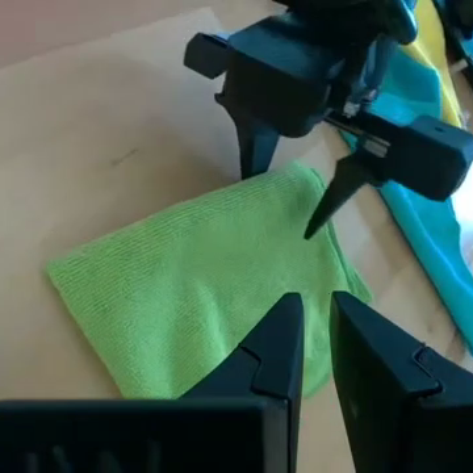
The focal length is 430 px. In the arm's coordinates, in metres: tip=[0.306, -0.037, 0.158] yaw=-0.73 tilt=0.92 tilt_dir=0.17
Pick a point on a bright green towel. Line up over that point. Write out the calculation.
Bright green towel: pixel (168, 287)
Where the gripper would land: (99, 351)
Gap right in the picture ≈ 0.037 m
Gap up in the picture ≈ 0.041 m
Picture right, in the arm's axes = (cos(yaw), sin(yaw)) = (cos(-0.73), sin(-0.73)) = (0.745, -0.667)
Picture up, in the arm's axes = (-sin(yaw), cos(yaw)) = (0.667, 0.745)
Move = gap right · picture right + gap up · picture up = 0.037 · (0.745, -0.667) + 0.041 · (0.667, 0.745) = (0.055, 0.006) m
New position = tip + move = (0.306, -0.037) + (0.055, 0.006) = (0.361, -0.031) m
Distance to move = √(0.055² + 0.006²) = 0.055 m
Lined up before the move (within 0.02 m)? 0.055 ≥ 0.02, so no
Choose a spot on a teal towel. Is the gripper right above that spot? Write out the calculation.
Teal towel: pixel (411, 96)
Where the gripper would land: (99, 351)
Gap right in the picture ≈ 0.289 m
Gap up in the picture ≈ 0.281 m
Picture right, in the arm's axes = (cos(yaw), sin(yaw)) = (cos(-0.73), sin(-0.73)) = (0.745, -0.667)
Picture up, in the arm's axes = (-sin(yaw), cos(yaw)) = (0.667, 0.745)
Move = gap right · picture right + gap up · picture up = 0.289 · (0.745, -0.667) + 0.281 · (0.667, 0.745) = (0.403, 0.017) m
New position = tip + move = (0.306, -0.037) + (0.403, 0.017) = (0.709, -0.020) m
Distance to move = √(0.403² + 0.017²) = 0.403 m
Lined up (within 0.02 m)? 0.403 ≥ 0.02, so no
